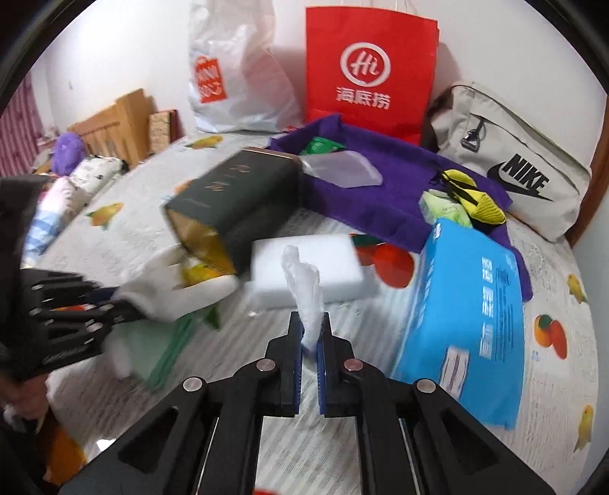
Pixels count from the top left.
Input: For the surface at (198,164) and the surface at (458,363), whose distance to the camera is larger?
Output: the surface at (198,164)
Input: The surface at (203,401) and the surface at (196,174): which one is nearer to the camera?
Output: the surface at (203,401)
Input: The surface at (196,174) and the surface at (458,363): distance?
Output: 0.381 meters
Input: Find the distance between the surface at (415,320) and the camera.
Output: 0.131 meters
